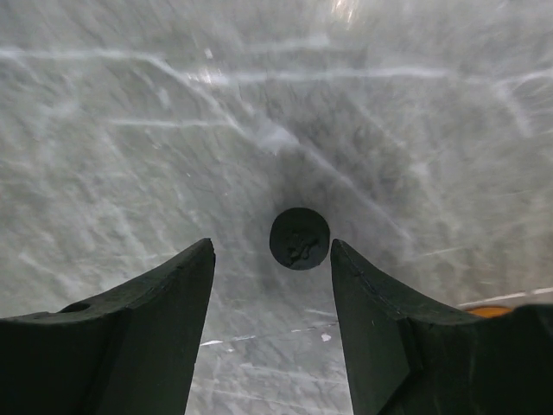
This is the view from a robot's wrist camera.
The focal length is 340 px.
### Which of point [380, 156] and point [76, 280] is the camera farther from?
Point [76, 280] sits farther back.

### Camera distance of point [102, 225]?
Roughly 18.8cm from the viewpoint.

### Find the depth of point [66, 71].
15.6cm from the camera.

